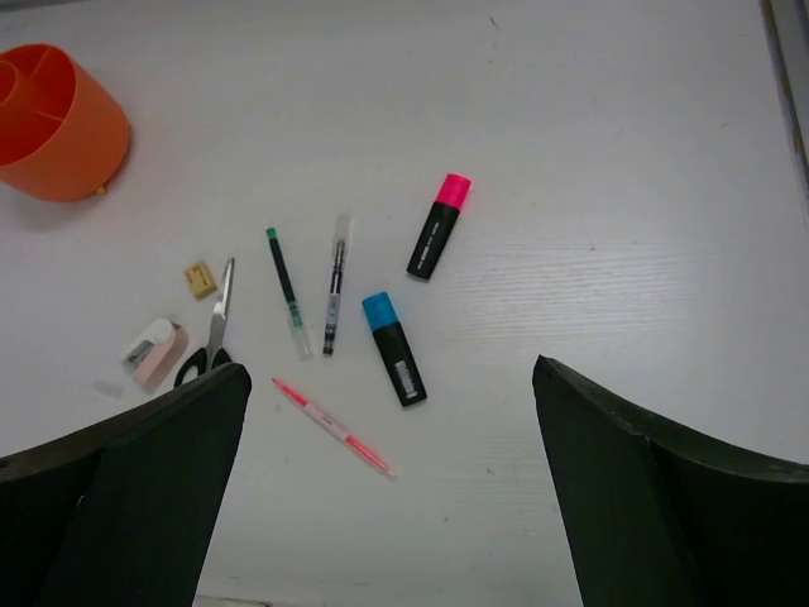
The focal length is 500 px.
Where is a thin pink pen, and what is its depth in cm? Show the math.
Position in the image: (330, 424)
Edge pixels: (274, 378), (395, 477)
Apparent size = sqrt((395 - 274)^2 + (477 - 378)^2) = 156 px
Real size: about 14.5 cm
Depth = focal length * real size / apparent size = 500 * 14.5 / 156 = 46.5 cm
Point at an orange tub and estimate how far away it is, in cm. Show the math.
Position in the image: (63, 127)
Edge pixels: (65, 53), (65, 201)
Apparent size = 201 - 53 = 148 px
Real size: about 15.0 cm
Depth = focal length * real size / apparent size = 500 * 15.0 / 148 = 50.7 cm
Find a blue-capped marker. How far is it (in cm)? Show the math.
Position in the image: (386, 328)
Edge pixels: (373, 295), (415, 403)
Apparent size = sqrt((415 - 373)^2 + (403 - 295)^2) = 116 px
Real size: about 10.5 cm
Depth = focal length * real size / apparent size = 500 * 10.5 / 116 = 45.3 cm
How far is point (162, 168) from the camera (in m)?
0.56
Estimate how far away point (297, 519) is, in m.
0.43
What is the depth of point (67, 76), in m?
0.51
